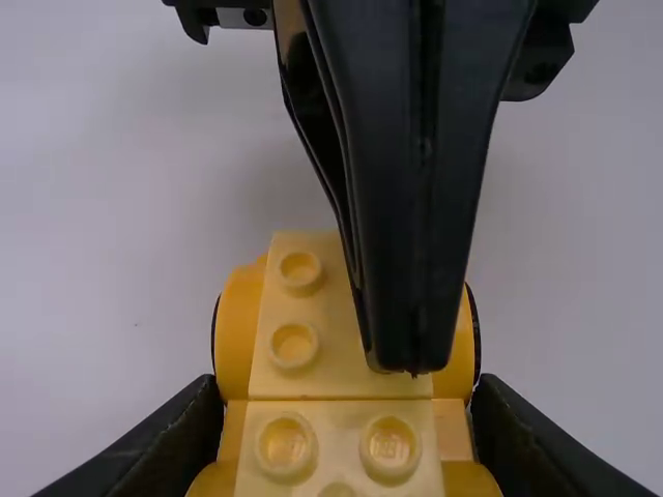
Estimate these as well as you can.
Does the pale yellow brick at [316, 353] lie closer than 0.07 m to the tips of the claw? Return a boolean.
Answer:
True
